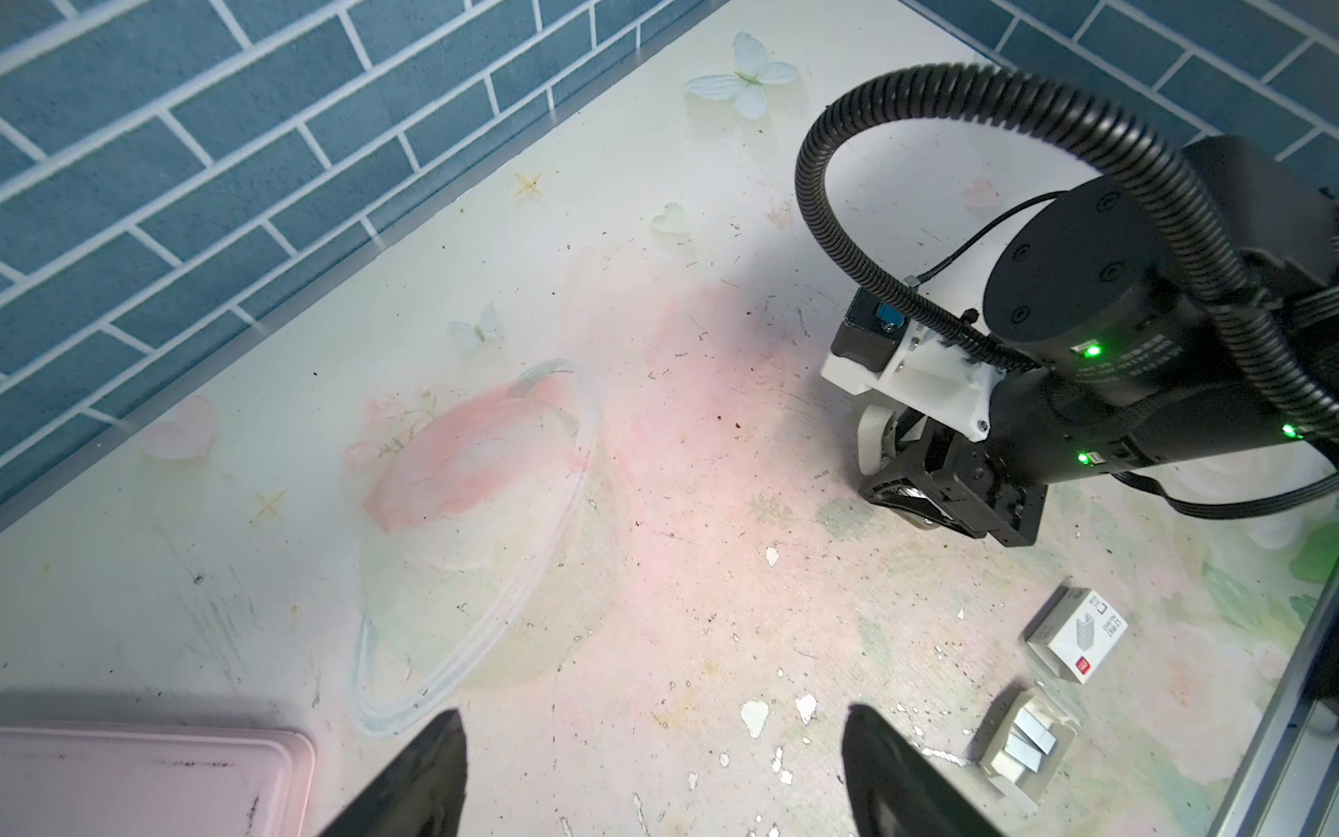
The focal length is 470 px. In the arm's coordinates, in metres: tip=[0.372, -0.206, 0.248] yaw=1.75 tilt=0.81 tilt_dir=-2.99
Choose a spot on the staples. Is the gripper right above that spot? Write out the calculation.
Staples: pixel (1033, 731)
Going straight down, the gripper lands at: (637, 665)
Gap right in the picture ≈ 0.259 m
Gap up in the picture ≈ -0.039 m
Picture right, in the arm's axes = (cos(yaw), sin(yaw)) = (cos(1.75), sin(1.75)) = (-0.178, 0.984)
Picture up, in the arm's axes = (-sin(yaw), cos(yaw)) = (-0.984, -0.178)
Move = gap right × picture right + gap up × picture up = 0.259 × (-0.178, 0.984) + (-0.039) × (-0.984, -0.178) = (-0.008, 0.262) m
Target = tip + move = (0.372, -0.206) + (-0.008, 0.262) = (0.364, 0.056) m
Length of the move = √((-0.008)² + 0.262²) = 0.262 m
Lined up (within 0.02 m)? 0.262 ≥ 0.02, so no
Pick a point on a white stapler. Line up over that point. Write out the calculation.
White stapler: pixel (876, 434)
Going straight down, the gripper lands at: (637, 665)
Gap right in the picture ≈ 0.161 m
Gap up in the picture ≈ 0.137 m
Picture right, in the arm's axes = (cos(yaw), sin(yaw)) = (cos(1.75), sin(1.75)) = (-0.178, 0.984)
Picture up, in the arm's axes = (-sin(yaw), cos(yaw)) = (-0.984, -0.178)
Move = gap right × picture right + gap up × picture up = 0.161 × (-0.178, 0.984) + 0.137 × (-0.984, -0.178) = (-0.163, 0.134) m
Target = tip + move = (0.372, -0.206) + (-0.163, 0.134) = (0.209, -0.072) m
Length of the move = √((-0.163)² + 0.134²) = 0.211 m
Lined up to begin with (within 0.02 m)? 0.211 ≥ 0.02, so no
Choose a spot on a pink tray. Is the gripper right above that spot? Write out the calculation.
Pink tray: pixel (145, 783)
Going straight down, the gripper lands at: (637, 665)
Gap right in the picture ≈ -0.286 m
Gap up in the picture ≈ -0.056 m
Picture right, in the arm's axes = (cos(yaw), sin(yaw)) = (cos(1.75), sin(1.75)) = (-0.178, 0.984)
Picture up, in the arm's axes = (-sin(yaw), cos(yaw)) = (-0.984, -0.178)
Move = gap right × picture right + gap up × picture up = -0.286 × (-0.178, 0.984) + (-0.056) × (-0.984, -0.178) = (0.106, -0.271) m
Target = tip + move = (0.372, -0.206) + (0.106, -0.271) = (0.478, -0.477) m
Length of the move = √(0.106² + (-0.271)²) = 0.291 m
Lined up (within 0.02 m)? 0.291 ≥ 0.02, so no
